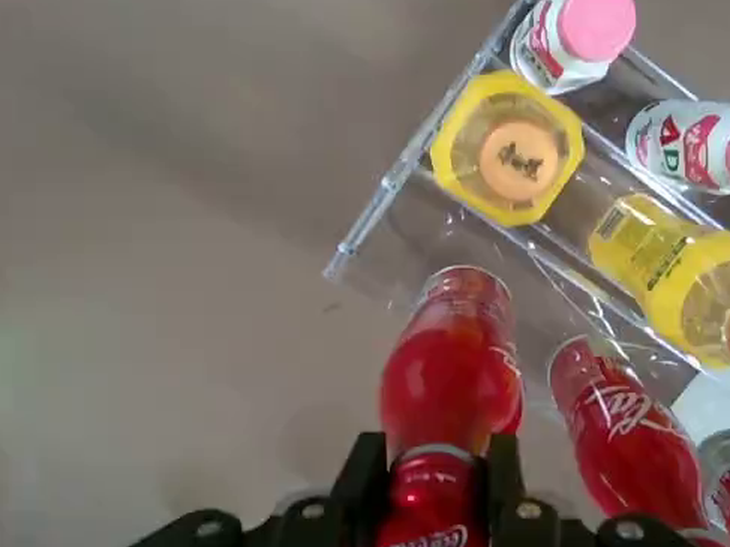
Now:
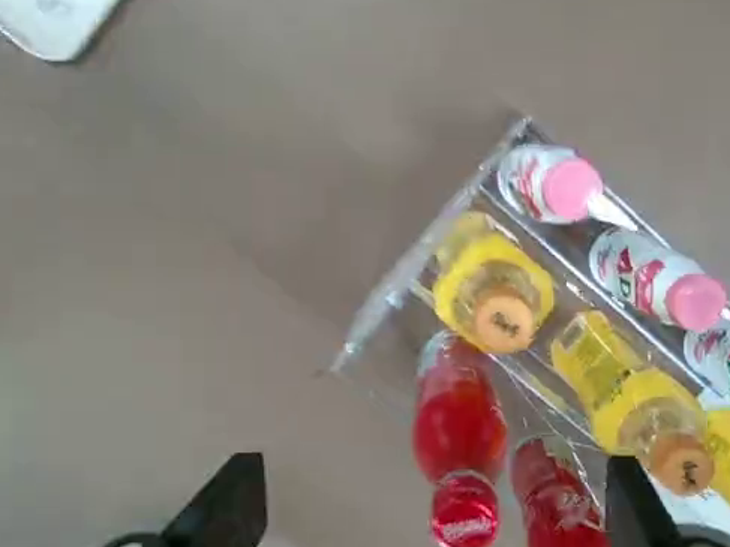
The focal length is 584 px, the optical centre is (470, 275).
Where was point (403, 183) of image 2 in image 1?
[402, 77]
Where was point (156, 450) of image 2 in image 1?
[171, 403]
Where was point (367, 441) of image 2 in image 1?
hidden
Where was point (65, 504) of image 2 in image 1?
[87, 465]
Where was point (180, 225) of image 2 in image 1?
[161, 152]
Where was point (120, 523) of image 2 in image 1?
[146, 482]
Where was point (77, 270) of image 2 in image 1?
[59, 214]
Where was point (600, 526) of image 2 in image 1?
[666, 427]
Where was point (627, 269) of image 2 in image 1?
[673, 136]
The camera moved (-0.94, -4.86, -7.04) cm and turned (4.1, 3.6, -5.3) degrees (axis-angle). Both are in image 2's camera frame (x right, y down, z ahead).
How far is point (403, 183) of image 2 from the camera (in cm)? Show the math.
In image 1: (402, 77)
Lens distortion: small
Corrected for the turn = (402, 77) rotated by (-4.1, -3.6, 5.3) degrees = (383, 114)
Disparity in y = 114 − 183 = -69 px
Pixels from centre = 114 − 275 = -161 px
Depth = (focal length × move down − pixels from centre × move ahead) / disparity = (584 × (-4.86) − (-161) × (-7.04)) / (-69) = (-2838.24 − 1133.44) / (-69) = -3971.68 / (-69) = 57.6 cm
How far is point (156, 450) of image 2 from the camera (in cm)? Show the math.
In image 1: (171, 403)
Lens distortion: small
Corrected for the turn = (171, 403) rotated by (-4.1, -3.6, 5.3) degrees = (104, 421)
Disparity in x = 104 − 156 = -52 px
Pixels from centre = 104 − 470 = -366 px
Depth = (focal length × move right − pixels from centre × move ahead) / disparity = (584 × (-0.94) − (-366) × (-7.04)) / (-52) = (-548.96 − 2576.64) / (-52) = -3125.6 / (-52) = 60.1 cm
